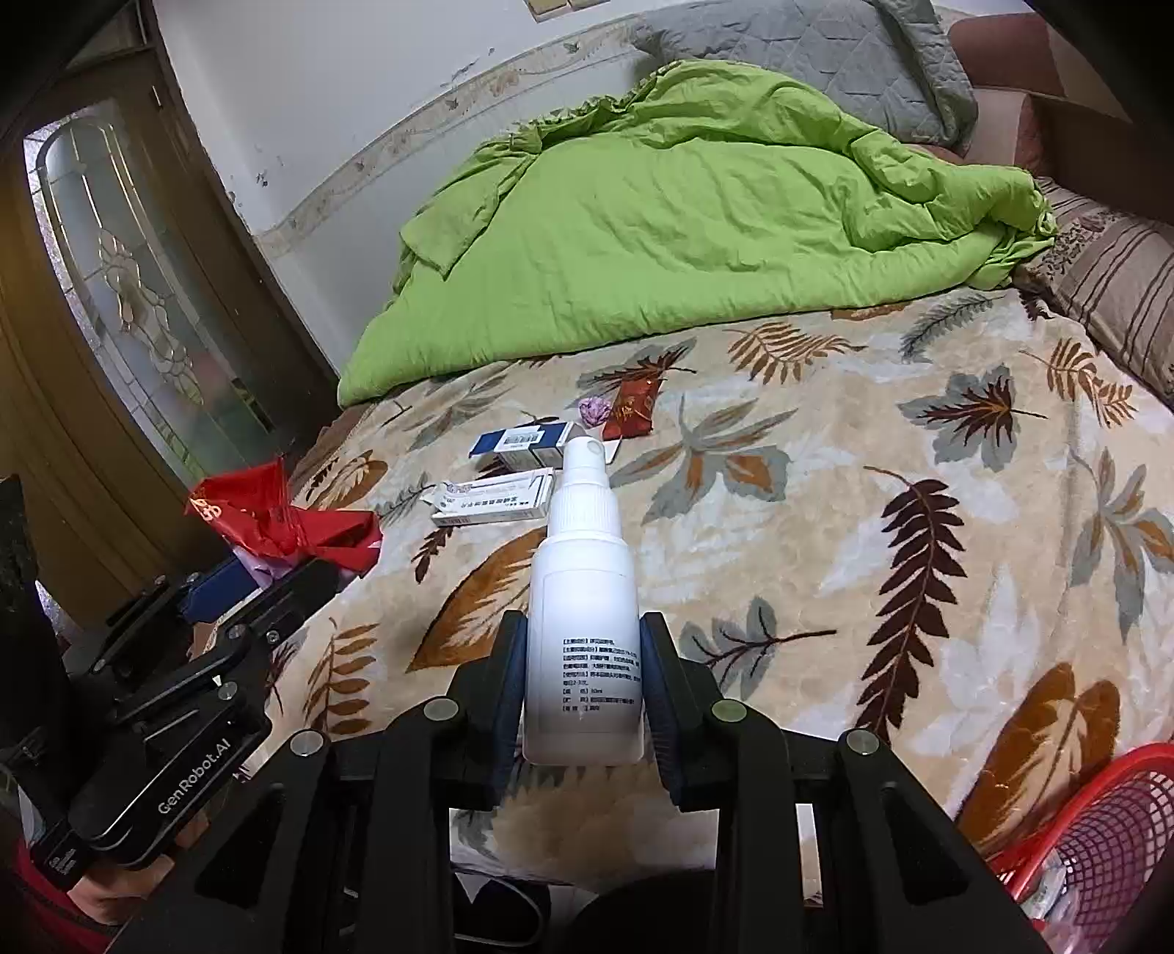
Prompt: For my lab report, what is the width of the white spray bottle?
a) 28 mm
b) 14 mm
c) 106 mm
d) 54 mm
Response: a) 28 mm

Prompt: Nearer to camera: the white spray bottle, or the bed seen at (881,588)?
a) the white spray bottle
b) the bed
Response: a) the white spray bottle

